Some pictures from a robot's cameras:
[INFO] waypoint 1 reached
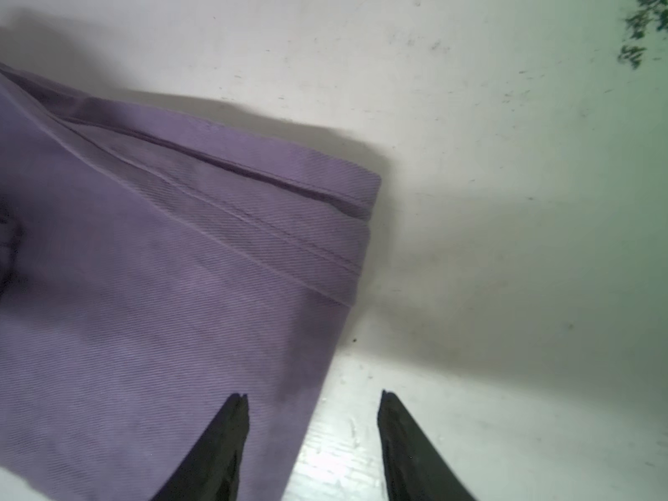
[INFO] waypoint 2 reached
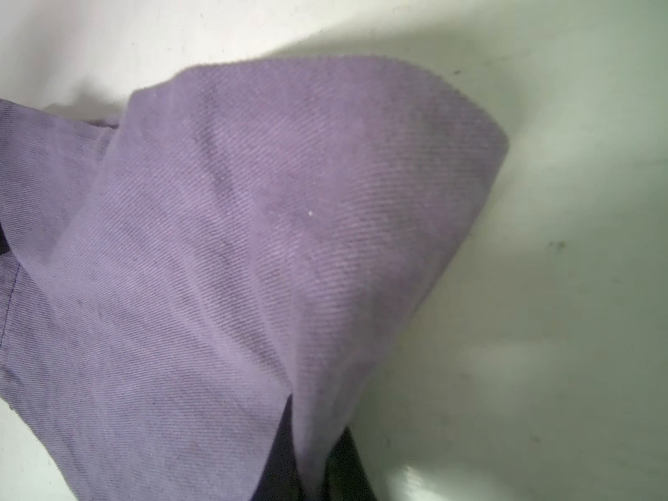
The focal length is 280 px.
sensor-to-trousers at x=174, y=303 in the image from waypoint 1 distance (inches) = 5.2
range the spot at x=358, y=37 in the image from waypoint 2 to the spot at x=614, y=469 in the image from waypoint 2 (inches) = 5.9
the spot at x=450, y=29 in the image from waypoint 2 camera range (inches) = 3.9
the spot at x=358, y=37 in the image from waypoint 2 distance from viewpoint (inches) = 4.3
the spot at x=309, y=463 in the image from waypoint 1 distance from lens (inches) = 6.1
